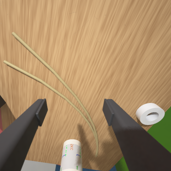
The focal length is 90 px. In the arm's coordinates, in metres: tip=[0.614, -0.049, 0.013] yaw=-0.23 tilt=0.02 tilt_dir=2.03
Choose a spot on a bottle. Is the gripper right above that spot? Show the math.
Bottle: at (71, 156)
Going straight down, the gripper lands at: (75, 76)
Offset right in the image ≈ -0.011 m
Offset up in the image ≈ -0.225 m
Image right, in the arm's axes = (cos(yaw), sin(yaw)) = (cos(-0.23), sin(-0.23)) = (0.974, -0.228)
Image up, in the arm's axes = (-sin(yaw), cos(yaw)) = (0.228, 0.974)
Move = offset right · image right + offset up · image up = -0.011 · (0.974, -0.228) + (-0.225) · (0.228, 0.974) = (-0.062, -0.217) m
New position = tip + move = (0.614, -0.049) + (-0.062, -0.217) = (0.552, -0.266) m
Distance to move = √((-0.062)² + (-0.217)²) = 0.226 m
Lined up (within 0.02 m)? 0.226 ≥ 0.02, so no
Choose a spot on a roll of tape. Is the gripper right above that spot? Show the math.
Roll of tape: at (152, 116)
Going straight down, the gripper lands at: (75, 76)
Offset right in the image ≈ 0.212 m
Offset up in the image ≈ -0.112 m
Image right, in the arm's axes = (cos(yaw), sin(yaw)) = (cos(-0.23), sin(-0.23)) = (0.974, -0.228)
Image up, in the arm's axes = (-sin(yaw), cos(yaw)) = (0.228, 0.974)
Move = offset right · image right + offset up · image up = 0.212 · (0.974, -0.228) + (-0.112) · (0.228, 0.974) = (0.181, -0.157) m
New position = tip + move = (0.614, -0.049) + (0.181, -0.157) = (0.795, -0.206) m
Distance to move = √(0.181² + (-0.157)²) = 0.240 m
Lined up (within 0.02 m)? 0.240 ≥ 0.02, so no
